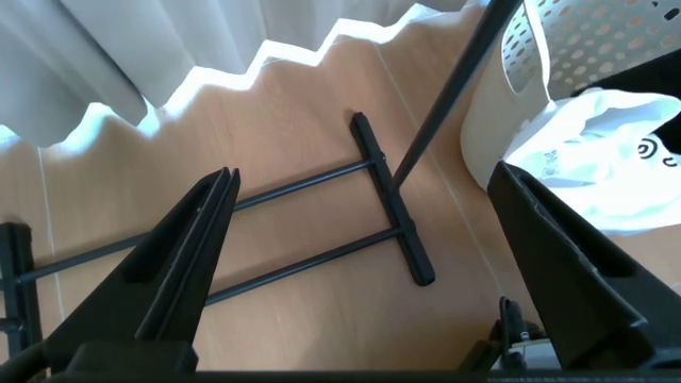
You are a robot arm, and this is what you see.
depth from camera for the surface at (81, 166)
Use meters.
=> Approximately 0.777 meters.
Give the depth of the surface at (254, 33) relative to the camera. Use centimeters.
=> Approximately 78.4 centimeters.
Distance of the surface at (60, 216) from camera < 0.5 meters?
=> No.
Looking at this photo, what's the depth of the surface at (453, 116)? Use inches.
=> Approximately 33.8 inches.
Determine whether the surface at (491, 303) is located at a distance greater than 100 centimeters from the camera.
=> No.
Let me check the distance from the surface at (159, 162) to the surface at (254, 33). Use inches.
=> Approximately 14.2 inches.
